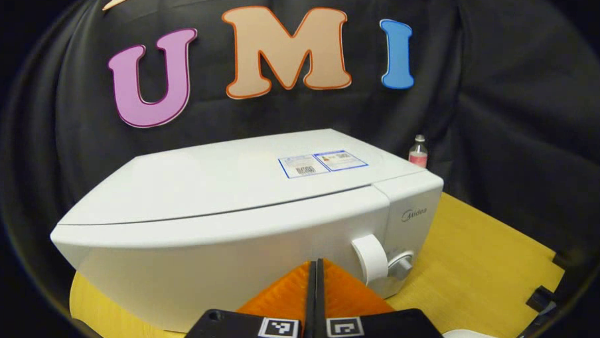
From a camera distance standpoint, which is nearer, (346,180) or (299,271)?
(299,271)

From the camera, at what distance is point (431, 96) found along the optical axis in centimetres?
60.4

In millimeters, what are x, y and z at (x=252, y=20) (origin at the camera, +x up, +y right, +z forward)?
(422, -127, 401)

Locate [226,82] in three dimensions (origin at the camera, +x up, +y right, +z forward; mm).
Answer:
(240, -182, 458)

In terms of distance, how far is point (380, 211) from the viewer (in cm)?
14.9

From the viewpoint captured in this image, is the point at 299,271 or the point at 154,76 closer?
the point at 299,271

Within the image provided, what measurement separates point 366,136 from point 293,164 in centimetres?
45.7

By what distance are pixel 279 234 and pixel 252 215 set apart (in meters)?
0.024

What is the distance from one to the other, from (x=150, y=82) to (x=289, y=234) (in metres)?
0.558

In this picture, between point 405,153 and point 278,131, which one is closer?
point 278,131

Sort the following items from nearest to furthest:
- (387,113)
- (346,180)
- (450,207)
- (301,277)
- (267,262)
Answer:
(301,277) < (267,262) < (346,180) < (450,207) < (387,113)

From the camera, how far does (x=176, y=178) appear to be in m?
0.201

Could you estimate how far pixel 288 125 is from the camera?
53.7 centimetres

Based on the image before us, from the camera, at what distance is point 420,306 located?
228 mm

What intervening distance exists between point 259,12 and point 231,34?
0.100 m

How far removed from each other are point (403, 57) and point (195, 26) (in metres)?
0.623

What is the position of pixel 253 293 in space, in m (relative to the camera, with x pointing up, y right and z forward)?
(-0.120, -0.041, 0.149)

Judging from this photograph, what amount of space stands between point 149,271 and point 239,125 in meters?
0.448

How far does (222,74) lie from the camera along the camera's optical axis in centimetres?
44.9

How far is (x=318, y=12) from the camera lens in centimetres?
42.2

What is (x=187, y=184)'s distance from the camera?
186mm

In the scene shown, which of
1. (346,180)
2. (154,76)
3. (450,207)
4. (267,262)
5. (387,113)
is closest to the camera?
(267,262)

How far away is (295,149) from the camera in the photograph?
26.7 centimetres
